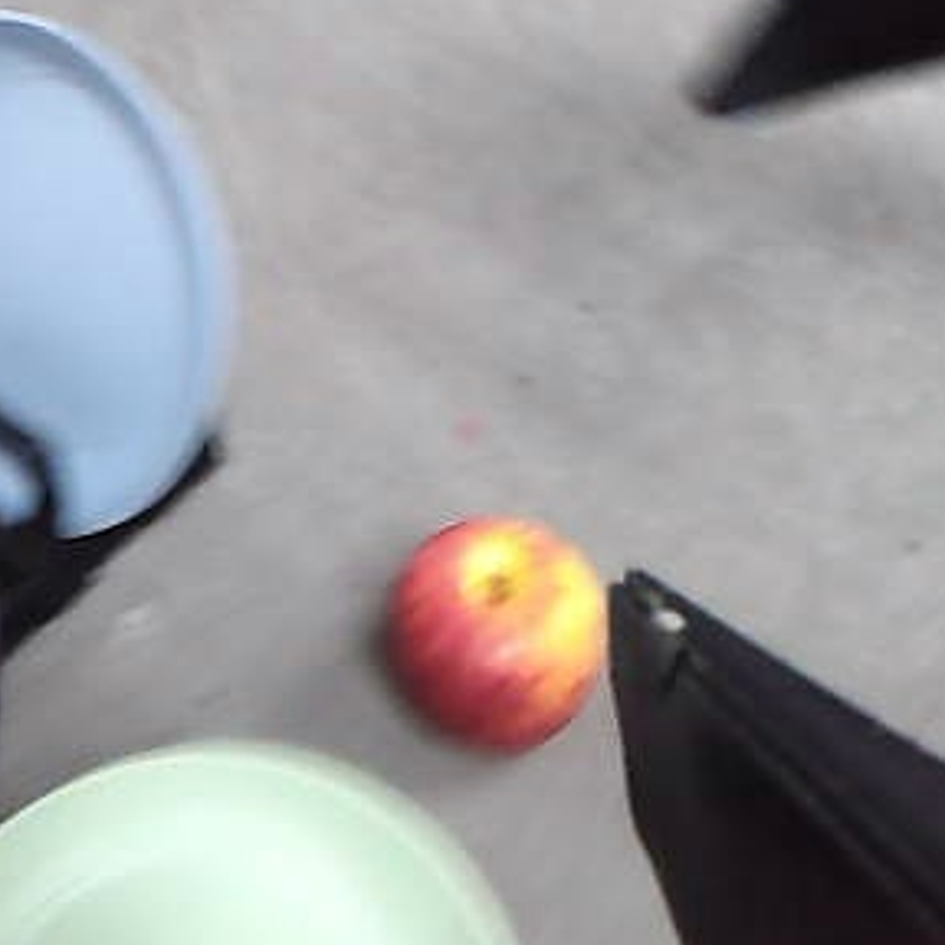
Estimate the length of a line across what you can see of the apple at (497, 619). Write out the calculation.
Physical span ~ 7.5 cm
Opposite edges: (497, 520), (497, 746)
Span in the image = 746 - 520 = 226 px
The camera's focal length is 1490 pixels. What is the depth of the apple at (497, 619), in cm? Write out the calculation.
Depth = focal length * physical span / span in the image = 1490 * 7.5 / 226 = 49.4 cm
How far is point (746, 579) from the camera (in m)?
0.56
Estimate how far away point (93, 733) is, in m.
0.54
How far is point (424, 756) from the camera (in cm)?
52.1
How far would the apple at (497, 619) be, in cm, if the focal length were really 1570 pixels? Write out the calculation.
Depth = focal length * physical span / span in the image = 1570 * 7.5 / 226 = 52.1 cm
